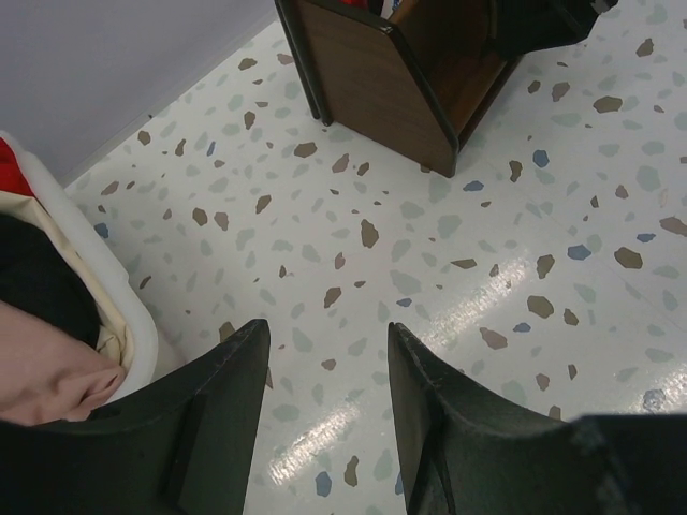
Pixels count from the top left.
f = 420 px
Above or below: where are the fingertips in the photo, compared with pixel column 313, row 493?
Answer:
above
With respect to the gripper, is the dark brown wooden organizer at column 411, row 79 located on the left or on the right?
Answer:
right
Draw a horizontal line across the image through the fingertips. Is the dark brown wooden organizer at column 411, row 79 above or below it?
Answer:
above
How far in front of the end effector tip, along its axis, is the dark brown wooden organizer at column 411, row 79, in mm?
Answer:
173
